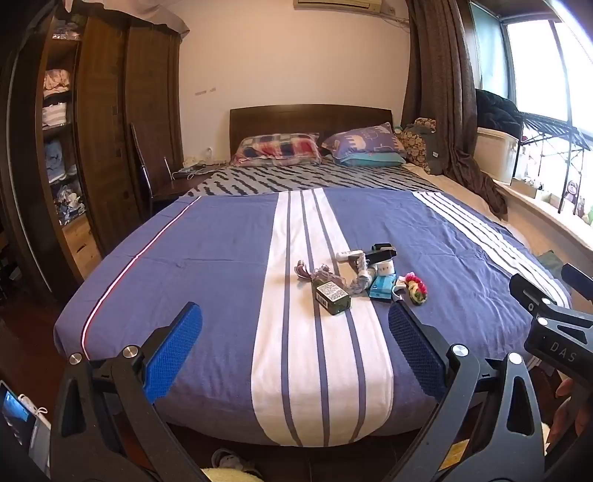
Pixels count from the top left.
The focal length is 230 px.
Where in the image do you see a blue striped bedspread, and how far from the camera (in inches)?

222,259, 21.1 in

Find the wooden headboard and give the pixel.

309,115

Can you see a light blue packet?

yes

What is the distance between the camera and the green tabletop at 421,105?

no green tabletop in view

